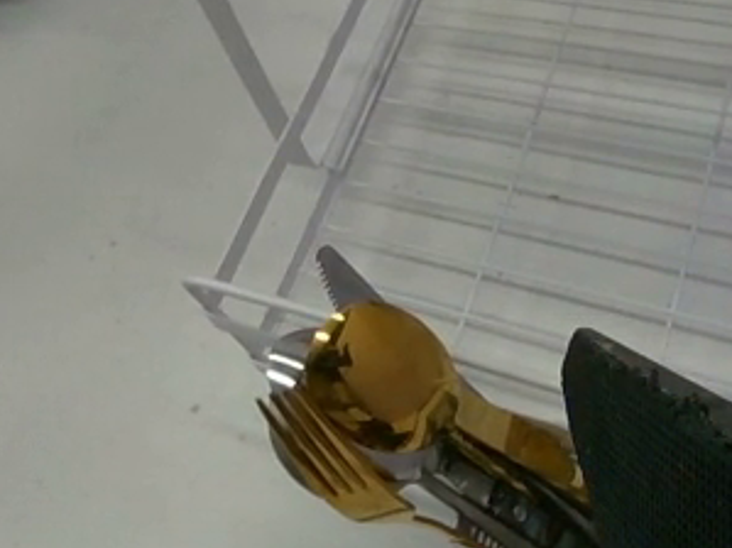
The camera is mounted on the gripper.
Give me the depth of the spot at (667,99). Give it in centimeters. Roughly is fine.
52
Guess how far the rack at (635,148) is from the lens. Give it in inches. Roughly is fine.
20
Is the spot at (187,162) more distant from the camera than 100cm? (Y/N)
N
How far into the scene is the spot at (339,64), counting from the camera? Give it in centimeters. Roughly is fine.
58
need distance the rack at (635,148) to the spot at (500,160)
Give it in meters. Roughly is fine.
0.07
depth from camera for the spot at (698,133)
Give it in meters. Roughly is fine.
0.51
